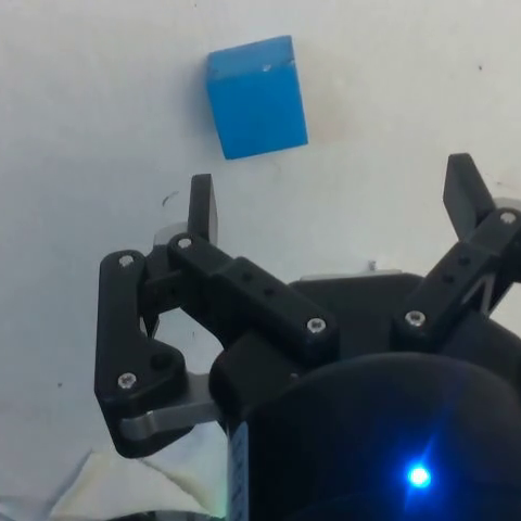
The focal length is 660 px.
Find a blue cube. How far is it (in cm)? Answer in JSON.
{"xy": [256, 97], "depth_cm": 36.2}
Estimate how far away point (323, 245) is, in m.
0.48
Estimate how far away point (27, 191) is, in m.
0.46
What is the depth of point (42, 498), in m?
0.67
